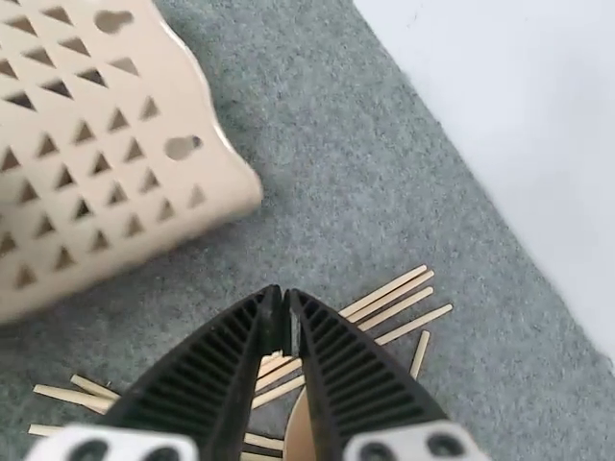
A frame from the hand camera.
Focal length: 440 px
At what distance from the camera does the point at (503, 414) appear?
It's roughly 13.7 in from the lens.

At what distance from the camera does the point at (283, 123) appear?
It's roughly 12.5 in from the lens.

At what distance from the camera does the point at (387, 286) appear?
It's roughly 12.8 in from the lens.

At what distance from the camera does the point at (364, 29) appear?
It's roughly 14.0 in from the lens.

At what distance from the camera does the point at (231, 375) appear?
It's roughly 3.8 in from the lens.

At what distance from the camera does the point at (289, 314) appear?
It's roughly 4.8 in from the lens.

